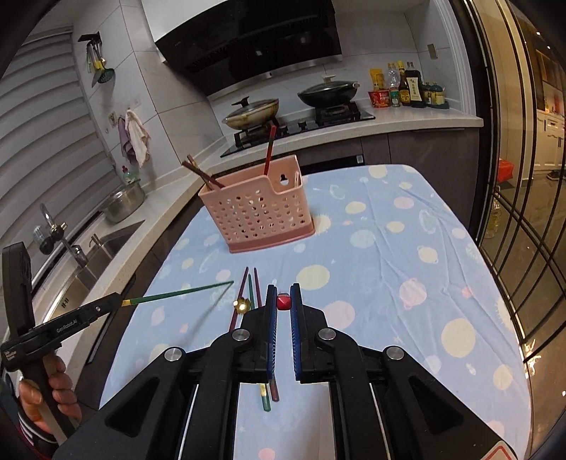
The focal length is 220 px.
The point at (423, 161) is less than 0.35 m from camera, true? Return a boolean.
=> False
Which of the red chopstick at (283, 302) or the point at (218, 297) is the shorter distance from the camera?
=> The red chopstick at (283, 302)
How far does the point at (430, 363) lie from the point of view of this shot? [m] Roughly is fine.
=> Around 0.18 m
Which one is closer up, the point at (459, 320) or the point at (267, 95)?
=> The point at (459, 320)
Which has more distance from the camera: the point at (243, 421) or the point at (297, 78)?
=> The point at (297, 78)
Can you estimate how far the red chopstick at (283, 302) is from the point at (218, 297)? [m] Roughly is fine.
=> Around 0.28 m
